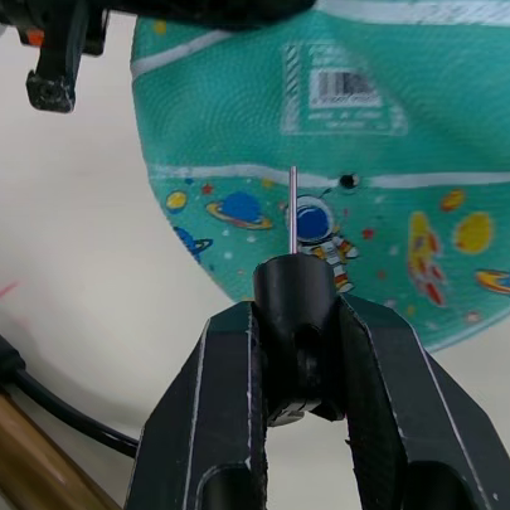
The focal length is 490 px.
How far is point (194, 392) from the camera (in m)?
0.069
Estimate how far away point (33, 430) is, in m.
0.200
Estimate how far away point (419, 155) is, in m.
0.155
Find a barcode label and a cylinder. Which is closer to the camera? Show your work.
Barcode label: at (335, 86), depth ≈ 15.9 cm
Cylinder: at (63, 506), depth ≈ 18.1 cm
Comparison: 15.9 < 18.1
Closer to the camera: barcode label
